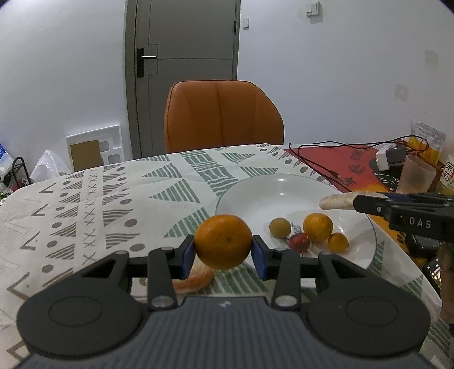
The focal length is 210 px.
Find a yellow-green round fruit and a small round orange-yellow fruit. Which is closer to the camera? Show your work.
Yellow-green round fruit: pixel (279, 226), depth ≈ 24.5 cm
Small round orange-yellow fruit: pixel (223, 240), depth ≈ 13.3 cm
Compare the depths: 13.3 < 24.5
Closer to the camera: small round orange-yellow fruit
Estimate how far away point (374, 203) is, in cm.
16.7
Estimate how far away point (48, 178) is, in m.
1.11
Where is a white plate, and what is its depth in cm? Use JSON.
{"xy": [259, 199], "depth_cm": 29.9}
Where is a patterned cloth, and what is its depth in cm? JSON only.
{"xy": [59, 224], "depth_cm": 24.4}
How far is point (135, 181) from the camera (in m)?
0.36
